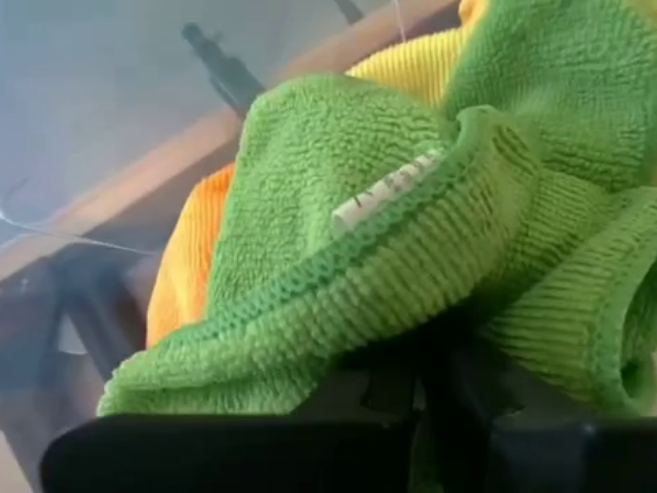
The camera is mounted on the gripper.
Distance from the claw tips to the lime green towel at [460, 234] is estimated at 0.039 metres.
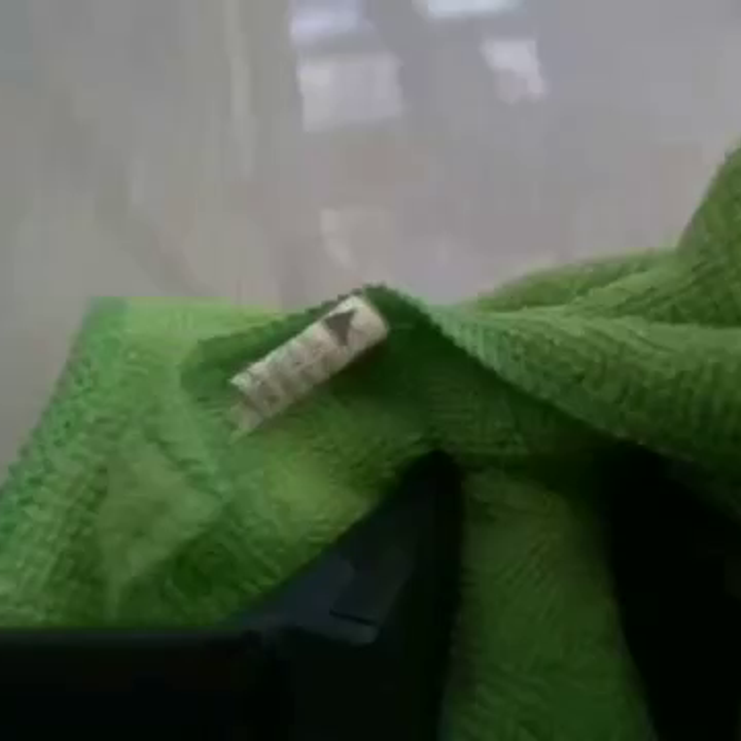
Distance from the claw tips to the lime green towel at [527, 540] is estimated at 0.017 metres.
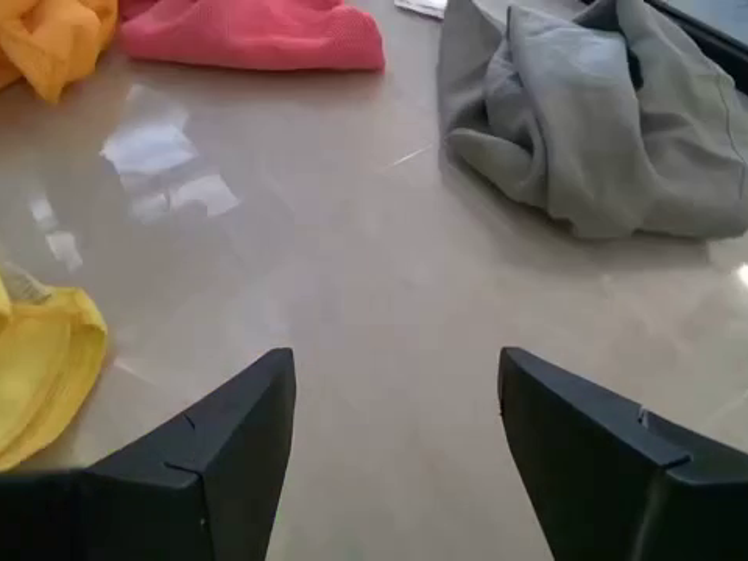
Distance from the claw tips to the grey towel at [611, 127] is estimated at 0.183 metres.
